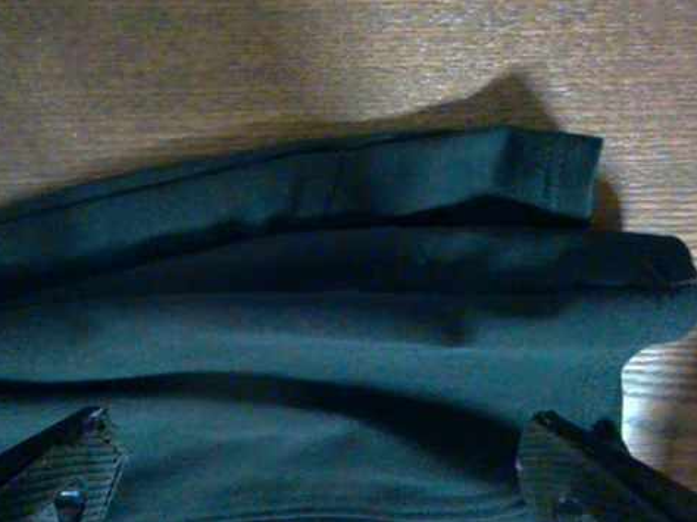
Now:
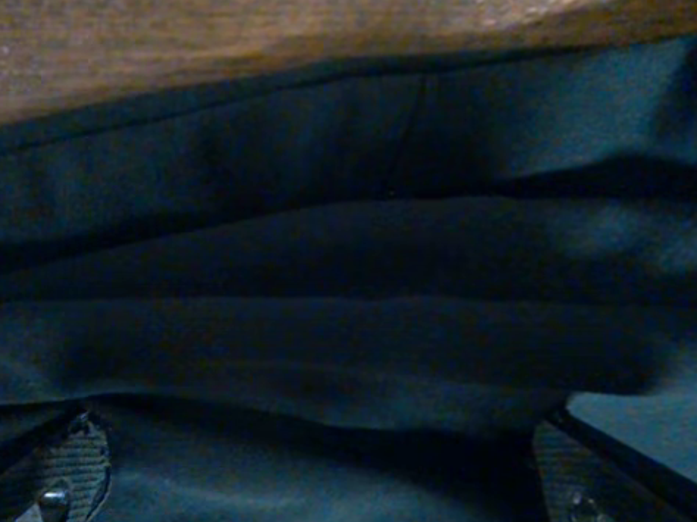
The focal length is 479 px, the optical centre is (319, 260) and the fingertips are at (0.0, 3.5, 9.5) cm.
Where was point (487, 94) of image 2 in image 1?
[385, 163]
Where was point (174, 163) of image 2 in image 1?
[183, 210]
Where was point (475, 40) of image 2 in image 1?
[382, 123]
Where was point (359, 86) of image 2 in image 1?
[301, 160]
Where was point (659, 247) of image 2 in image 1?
[492, 257]
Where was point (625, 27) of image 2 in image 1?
[478, 114]
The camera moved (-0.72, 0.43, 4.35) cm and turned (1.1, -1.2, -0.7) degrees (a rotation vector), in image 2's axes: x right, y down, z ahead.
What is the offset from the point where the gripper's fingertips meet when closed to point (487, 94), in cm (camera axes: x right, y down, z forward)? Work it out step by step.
Match in image 1: (385, 163)
Lens distortion: small
Without the rotation = (385, 163) rotated by (-1.1, 1.2, 0.7) degrees = (396, 173)
Disparity in x = 396 - 487 = -91 px
Pixels from centre = 396 - 319 = 77 px
Depth = (focal length * move right - pixels from centre * move ahead) / disparity = (479 * (-0.72) - 77 * 4.35) / (-91) = (-344.88 - 334.95) / (-91) = -679.83 / (-91) = 7.5 cm
Right of the camera = (x - centre x) * depth / focal length = (487 - 319) * 7.5 / 479 = 2.6 cm
Down from the camera = (y - centre y) * depth / focal length = (94 - 260) * 7.5 / 479 = -2.6 cm
From the fingertips = (right, down, depth) - fingertips = (2.6, -2.6, 7.5) - (0.0, 3.5, 9.5) = (2.6, -6.1, -2.0) cm
If I closed now, would that point be between the fingertips? no
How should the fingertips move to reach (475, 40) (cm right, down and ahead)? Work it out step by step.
Match in image 1: (382, 123)
Lens distortion: small
Without the rotation = (382, 123) rotated by (-1.1, 1.2, 0.7) degrees = (393, 133)
Disparity in y = 133 - 40 = 93 px
Pixels from centre = 133 - 260 = -127 px
Depth = (focal length * move down - pixels from centre * move ahead) / disparity = (479 * 0.43 - (-127) * 4.35) / 93 = (205.97 - (-552.45)) / 93 = 758.42 / 93 = 8.2 cm
Right of the camera = (x - centre x) * depth / focal length = (475 - 319) * 8.2 / 479 = 2.7 cm
Down from the camera = (y - centre y) * depth / focal length = (40 - 260) * 8.2 / 479 = -3.8 cm
From the fingertips = (right, down, depth) - fingertips = (2.7, -3.8, 8.2) - (0.0, 3.5, 9.5) = (2.7, -7.3, -1.3) cm
If I closed now, would that point be between the fingertips? no
